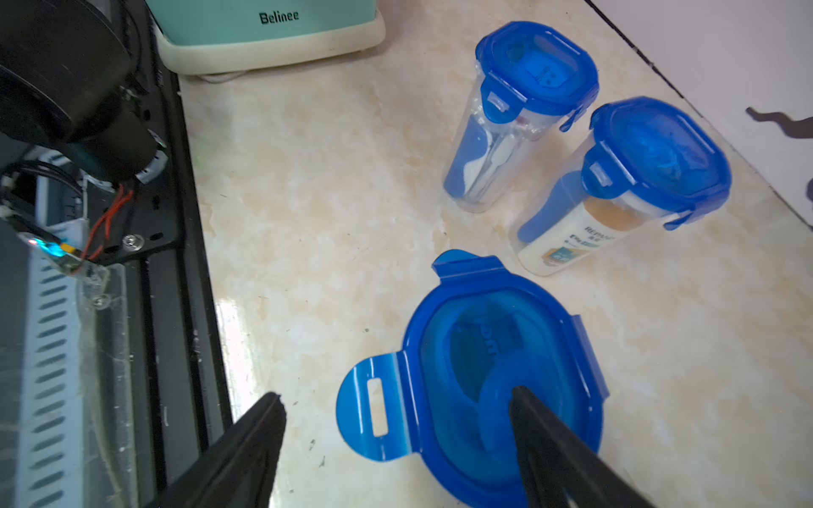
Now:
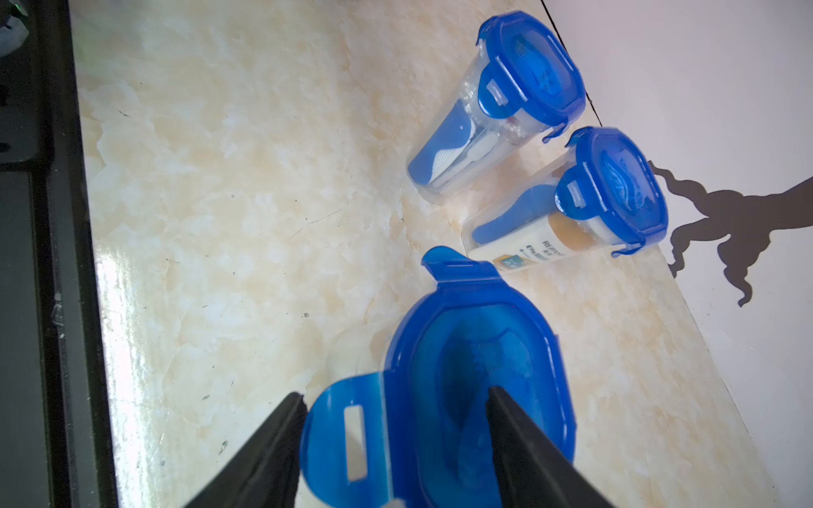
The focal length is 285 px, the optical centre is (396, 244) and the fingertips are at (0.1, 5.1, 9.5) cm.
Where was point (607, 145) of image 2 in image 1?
[632, 116]
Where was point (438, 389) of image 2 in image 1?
[448, 365]
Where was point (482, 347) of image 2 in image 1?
[495, 331]
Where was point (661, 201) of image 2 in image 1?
[719, 158]
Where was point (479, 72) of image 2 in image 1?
[480, 88]
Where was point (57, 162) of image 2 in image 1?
[188, 239]
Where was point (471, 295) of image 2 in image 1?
[474, 285]
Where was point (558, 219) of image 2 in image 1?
[592, 202]
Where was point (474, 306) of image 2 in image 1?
[477, 294]
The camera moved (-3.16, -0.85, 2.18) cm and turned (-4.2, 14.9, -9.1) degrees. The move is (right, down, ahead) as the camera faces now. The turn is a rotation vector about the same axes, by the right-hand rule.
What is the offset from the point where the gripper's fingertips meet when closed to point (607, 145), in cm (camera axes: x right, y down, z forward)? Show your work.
Match in image 1: (632, 116)
Lens distortion: small
Corrected for the turn = (632, 116) rotated by (4.2, -14.9, 9.1) degrees = (547, 142)
Parallax in x = 547 − 607 = -60 px
Pixels from centre = 547 − 396 = 151 px
Depth = (focal length × move right − pixels from centre × move ahead) / parallax = (285 × (-3.16) − 151 × 2.18) / (-60) = (-900.6 − 329.18) / (-60) = -1229.78 / (-60) = 20.5 cm
Right of the camera ≈ 15.3 cm
Down from the camera ≈ -6.6 cm
From the fingertips = (right, down, depth) − fingertips = (15.3, -6.6, 20.5) − (0.1, 5.1, 9.5) = (15.2, -11.7, 11.0) cm
Between the fingers? no
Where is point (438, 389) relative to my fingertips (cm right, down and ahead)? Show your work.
Match in image 1: (448, 365)
Lens distortion: small
Corrected for the turn = (448, 365) rotated by (4.2, -14.9, 9.1) degrees = (356, 341)
Parallax in x = 356 − 438 = -82 px
Pixels from centre = 356 − 396 = -40 px
Depth = (focal length × move right − pixels from centre × move ahead) / parallax = (285 × (-3.16) − (-40) × 2.18) / (-82) = (-900.6 − (-87.2)) / (-82) = -813.4 / (-82) = 9.9 cm
Right of the camera ≈ 1.5 cm
Down from the camera ≈ 4.7 cm
From the fingertips = (right, down, depth) − fingertips = (1.5, 4.7, 9.9) − (0.1, 5.1, 9.5) = (1.4, -0.4, 0.4) cm
Between the fingers? maybe
